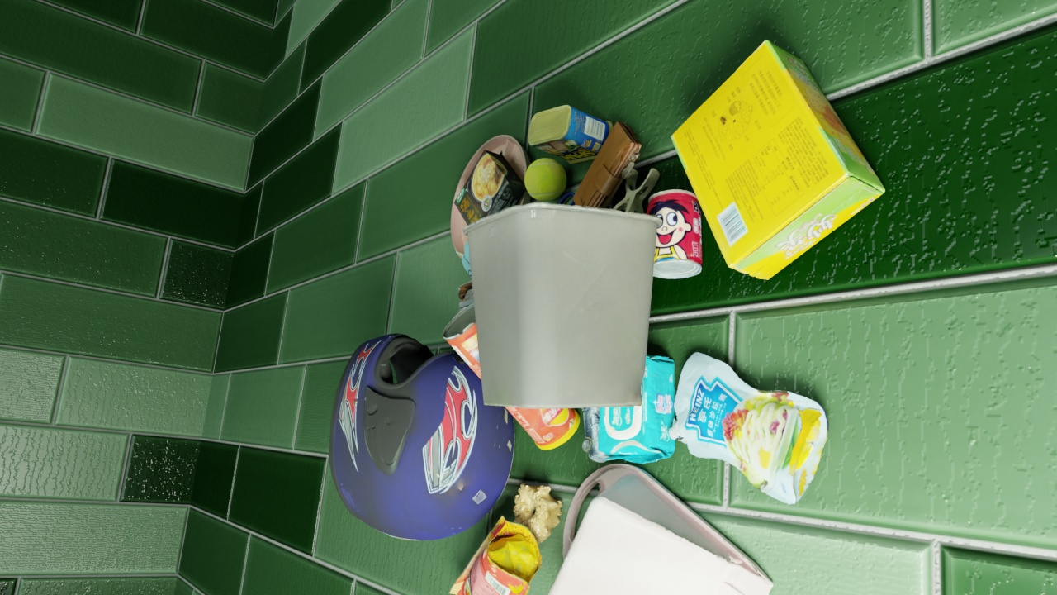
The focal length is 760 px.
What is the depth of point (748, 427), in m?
0.79
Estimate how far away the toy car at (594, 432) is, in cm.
97.6
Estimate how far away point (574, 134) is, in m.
1.09
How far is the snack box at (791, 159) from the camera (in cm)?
82.3
